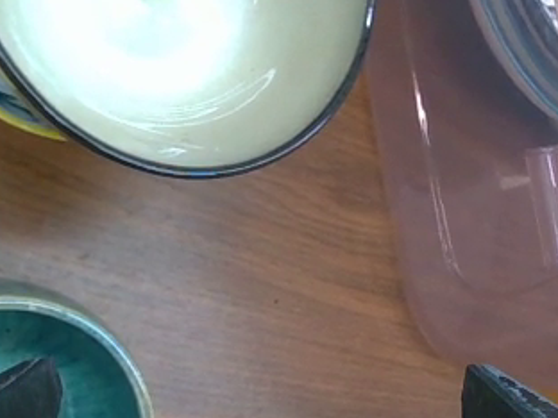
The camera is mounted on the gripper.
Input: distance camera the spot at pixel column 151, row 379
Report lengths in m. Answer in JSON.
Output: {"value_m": 0.310}
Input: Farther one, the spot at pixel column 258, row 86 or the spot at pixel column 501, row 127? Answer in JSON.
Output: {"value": "spot at pixel column 501, row 127"}
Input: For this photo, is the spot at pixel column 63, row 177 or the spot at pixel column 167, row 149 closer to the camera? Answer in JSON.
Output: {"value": "spot at pixel column 167, row 149"}
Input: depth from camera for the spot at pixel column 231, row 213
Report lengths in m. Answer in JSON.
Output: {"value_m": 0.345}
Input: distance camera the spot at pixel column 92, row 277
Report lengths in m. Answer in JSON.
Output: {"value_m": 0.304}
